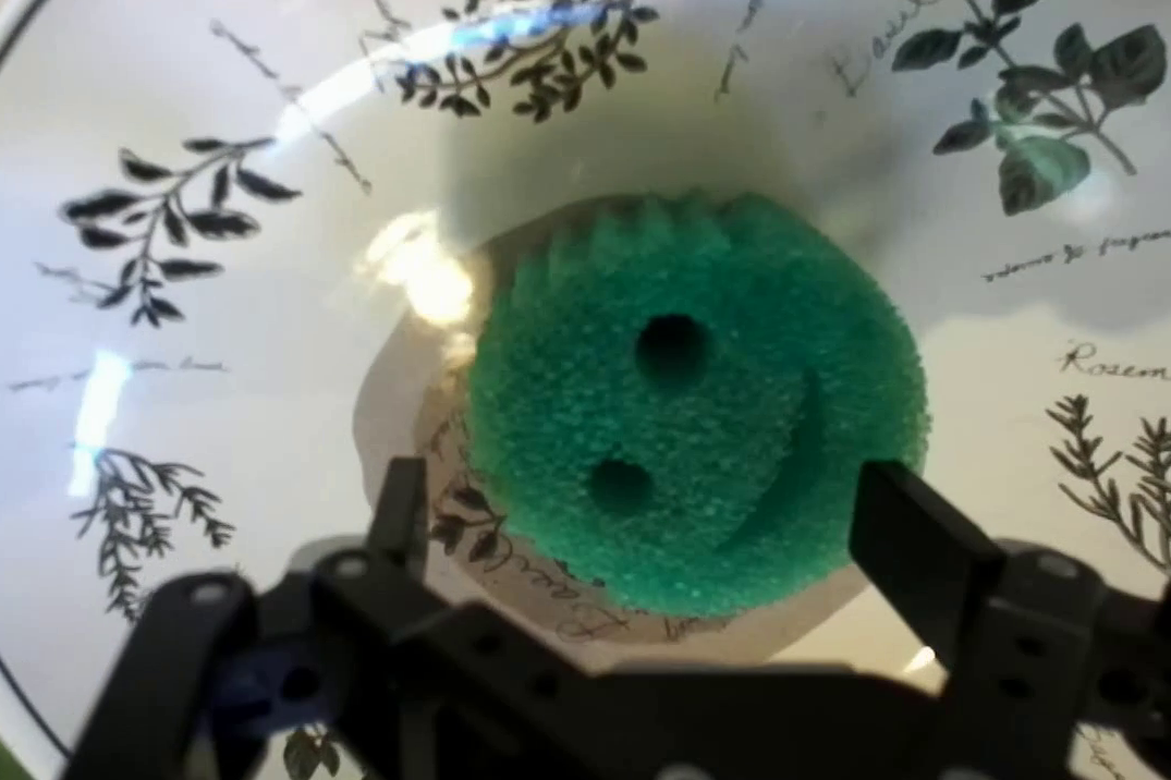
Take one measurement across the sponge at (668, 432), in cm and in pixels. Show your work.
Physical span ≈ 9.0 cm
Edges: (565, 567), (821, 233)
Apparent span = √((821 - 565)² + (567 - 233)²) = 421 px
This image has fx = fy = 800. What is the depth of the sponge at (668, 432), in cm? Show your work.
Depth = focal length × physical span / apparent span = 800 × 9.0 / 421 = 17.1 cm
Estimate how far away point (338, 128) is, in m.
0.183
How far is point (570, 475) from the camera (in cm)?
17.2
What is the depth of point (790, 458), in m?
0.168
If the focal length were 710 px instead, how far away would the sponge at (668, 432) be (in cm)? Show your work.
Depth = focal length × physical span / apparent span = 710 × 9.0 / 421 = 15.2 cm
